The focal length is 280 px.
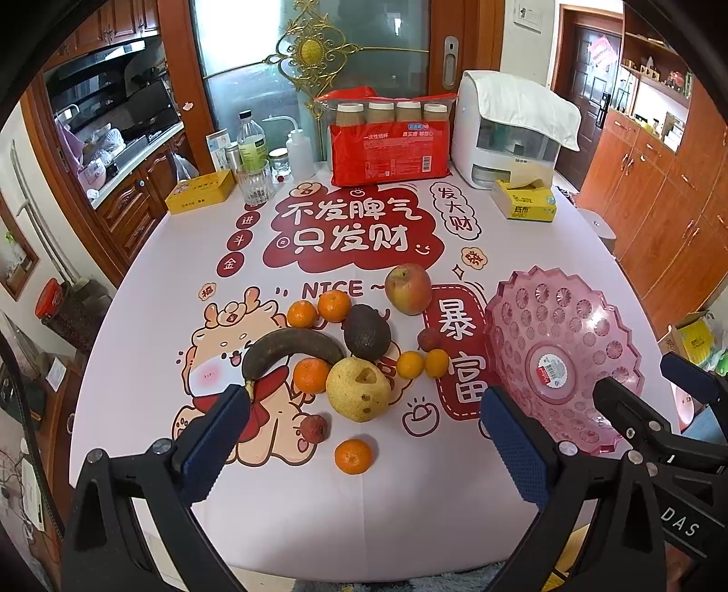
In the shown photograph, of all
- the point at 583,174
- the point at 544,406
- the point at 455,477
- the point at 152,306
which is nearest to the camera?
the point at 455,477

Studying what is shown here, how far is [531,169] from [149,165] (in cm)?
190.1

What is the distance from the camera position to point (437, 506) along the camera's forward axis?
24.5 cm

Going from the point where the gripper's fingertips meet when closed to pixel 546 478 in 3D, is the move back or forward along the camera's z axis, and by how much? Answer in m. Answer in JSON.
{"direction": "back", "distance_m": 0.074}

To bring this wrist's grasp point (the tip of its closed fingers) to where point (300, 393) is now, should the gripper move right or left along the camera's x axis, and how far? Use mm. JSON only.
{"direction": "left", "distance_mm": 76}

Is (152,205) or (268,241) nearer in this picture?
(268,241)

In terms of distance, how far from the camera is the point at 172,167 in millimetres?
1406

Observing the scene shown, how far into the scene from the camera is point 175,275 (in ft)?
1.52

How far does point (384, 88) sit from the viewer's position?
56.6 cm

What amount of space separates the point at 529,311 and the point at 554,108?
496 millimetres

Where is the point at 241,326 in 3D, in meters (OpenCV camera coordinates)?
(-0.181, 0.026, 0.391)

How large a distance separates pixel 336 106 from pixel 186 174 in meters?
1.65

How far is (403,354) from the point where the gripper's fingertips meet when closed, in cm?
20.8

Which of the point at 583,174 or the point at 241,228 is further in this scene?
the point at 583,174

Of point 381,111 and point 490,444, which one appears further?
point 381,111

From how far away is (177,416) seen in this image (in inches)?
12.02

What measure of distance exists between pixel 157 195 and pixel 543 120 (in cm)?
193.1

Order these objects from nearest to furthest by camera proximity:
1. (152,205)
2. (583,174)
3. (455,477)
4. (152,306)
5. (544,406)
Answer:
1. (455,477)
2. (544,406)
3. (152,306)
4. (152,205)
5. (583,174)

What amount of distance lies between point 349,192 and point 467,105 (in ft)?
1.14

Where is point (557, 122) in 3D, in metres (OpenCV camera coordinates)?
(0.442, -0.421, 0.409)

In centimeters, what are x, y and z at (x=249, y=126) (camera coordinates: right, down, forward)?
(-27.8, -44.9, 54.3)

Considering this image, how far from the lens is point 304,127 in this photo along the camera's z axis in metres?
0.65

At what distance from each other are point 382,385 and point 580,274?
470 mm

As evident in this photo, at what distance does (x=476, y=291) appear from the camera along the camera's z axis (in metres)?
0.42

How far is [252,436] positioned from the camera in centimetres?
29.7

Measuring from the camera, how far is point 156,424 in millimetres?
295

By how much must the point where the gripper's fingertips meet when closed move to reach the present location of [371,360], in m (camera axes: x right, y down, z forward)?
(0.012, 0.027, 0.202)
